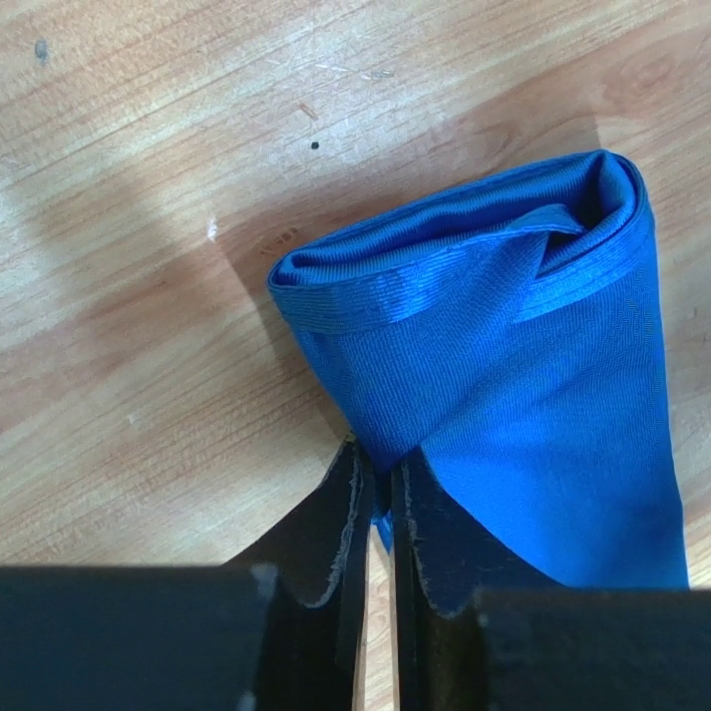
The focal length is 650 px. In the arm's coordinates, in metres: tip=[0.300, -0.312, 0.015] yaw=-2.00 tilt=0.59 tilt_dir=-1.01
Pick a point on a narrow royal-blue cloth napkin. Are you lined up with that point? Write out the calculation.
Narrow royal-blue cloth napkin: pixel (468, 307)
Spot straight below the gripper: (373, 437)
Gap right in the image: about 0.016 m
Gap up in the image: about 0.035 m
Image right, in the arm's axes = (cos(yaw), sin(yaw)) = (cos(-2.00), sin(-2.00)) = (-0.416, -0.909)
Image up, in the arm's axes = (-sin(yaw), cos(yaw)) = (0.909, -0.416)
Move = gap right * image right + gap up * image up = 0.016 * (-0.416, -0.909) + 0.035 * (0.909, -0.416) = (0.025, -0.029) m
Goal = tip + move = (0.300, -0.312) + (0.025, -0.029) = (0.325, -0.341) m
Distance to move = sqrt(0.025^2 + (-0.029)^2) = 0.038 m
Lined up (within 0.02 m)? 0.038 >= 0.02, so no
